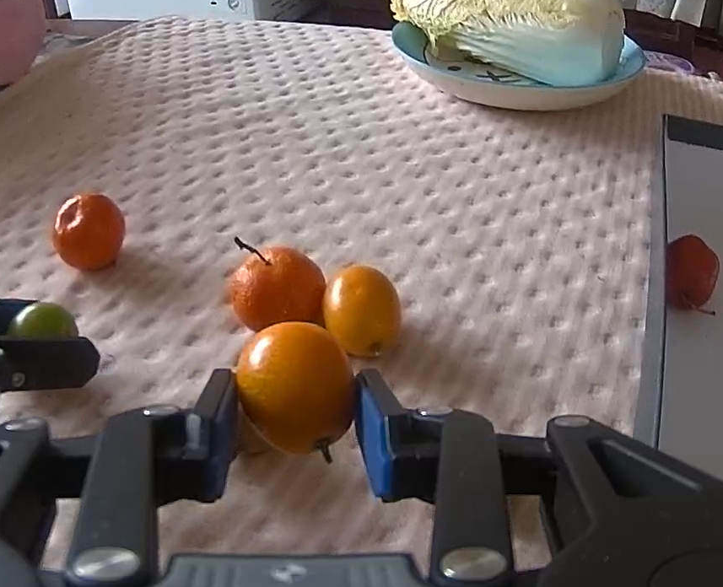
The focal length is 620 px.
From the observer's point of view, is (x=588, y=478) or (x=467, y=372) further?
(x=467, y=372)

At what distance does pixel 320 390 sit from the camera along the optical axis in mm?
133

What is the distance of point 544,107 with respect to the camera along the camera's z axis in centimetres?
40.3

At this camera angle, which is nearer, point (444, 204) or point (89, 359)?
point (89, 359)

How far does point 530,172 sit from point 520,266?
9.0cm

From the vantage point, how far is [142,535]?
6.2cm

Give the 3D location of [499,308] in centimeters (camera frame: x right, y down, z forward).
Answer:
(6.1, 0.7, 27.5)

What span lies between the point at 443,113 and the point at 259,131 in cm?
12.9

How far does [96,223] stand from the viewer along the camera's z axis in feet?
0.94

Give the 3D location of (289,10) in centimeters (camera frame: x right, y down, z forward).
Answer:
(-22.5, -93.6, 191.8)

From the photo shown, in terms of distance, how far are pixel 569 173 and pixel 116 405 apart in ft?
0.92

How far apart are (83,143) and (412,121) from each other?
23.4 cm

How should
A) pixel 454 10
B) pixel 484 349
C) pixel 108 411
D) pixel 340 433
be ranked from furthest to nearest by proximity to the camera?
pixel 454 10 > pixel 484 349 > pixel 108 411 > pixel 340 433

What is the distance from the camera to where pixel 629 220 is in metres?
0.32

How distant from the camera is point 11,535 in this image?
2.42 inches

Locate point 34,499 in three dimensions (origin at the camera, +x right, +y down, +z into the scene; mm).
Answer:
(-43, 29, 72)

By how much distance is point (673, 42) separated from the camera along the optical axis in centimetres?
149.7

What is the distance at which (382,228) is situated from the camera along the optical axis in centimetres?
32.4

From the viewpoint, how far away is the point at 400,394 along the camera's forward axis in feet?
0.79

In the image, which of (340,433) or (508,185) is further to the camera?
(508,185)

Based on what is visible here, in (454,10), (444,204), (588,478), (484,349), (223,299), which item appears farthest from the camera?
(454,10)

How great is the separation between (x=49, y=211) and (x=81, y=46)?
1.005 ft

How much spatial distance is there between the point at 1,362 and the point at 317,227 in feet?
0.63
